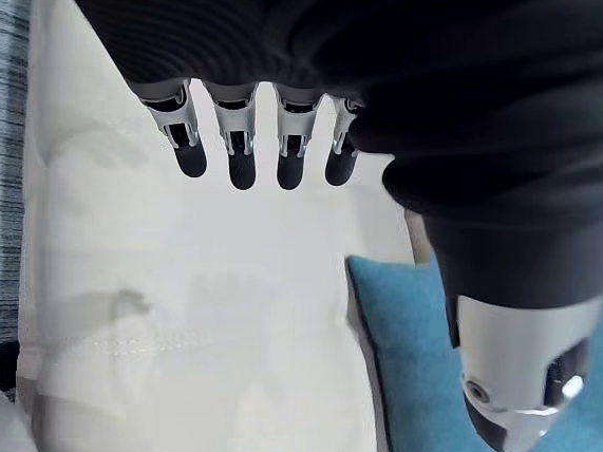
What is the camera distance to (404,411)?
1.186 feet

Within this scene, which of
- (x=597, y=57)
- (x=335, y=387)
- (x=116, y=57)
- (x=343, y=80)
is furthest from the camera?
(x=335, y=387)

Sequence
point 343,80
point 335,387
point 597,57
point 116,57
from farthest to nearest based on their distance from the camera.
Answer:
point 335,387 > point 116,57 > point 343,80 > point 597,57

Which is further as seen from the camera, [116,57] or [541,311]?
[116,57]

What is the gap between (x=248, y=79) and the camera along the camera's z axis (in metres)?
0.082

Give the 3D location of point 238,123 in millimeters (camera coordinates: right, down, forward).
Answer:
(-27, -43, 134)

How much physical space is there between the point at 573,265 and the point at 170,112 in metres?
0.126

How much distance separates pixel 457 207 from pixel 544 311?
0.075 feet

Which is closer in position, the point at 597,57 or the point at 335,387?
the point at 597,57

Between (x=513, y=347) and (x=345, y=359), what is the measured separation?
12.21 inches

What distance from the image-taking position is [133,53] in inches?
2.92

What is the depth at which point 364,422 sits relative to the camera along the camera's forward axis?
0.340m

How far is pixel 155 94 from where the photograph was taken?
0.316 ft

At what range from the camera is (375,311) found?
392mm

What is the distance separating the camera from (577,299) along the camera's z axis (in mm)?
52

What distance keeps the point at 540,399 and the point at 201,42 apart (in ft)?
0.327

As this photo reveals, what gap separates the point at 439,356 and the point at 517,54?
0.394m

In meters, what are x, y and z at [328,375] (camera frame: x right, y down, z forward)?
(0.028, 0.152, 0.324)

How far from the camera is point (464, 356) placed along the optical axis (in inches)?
2.76

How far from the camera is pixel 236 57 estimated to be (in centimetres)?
7.3

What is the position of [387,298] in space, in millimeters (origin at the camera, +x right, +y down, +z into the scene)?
(105, 89, 392)

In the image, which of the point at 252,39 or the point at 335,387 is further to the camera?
the point at 335,387

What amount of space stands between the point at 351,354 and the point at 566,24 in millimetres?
358
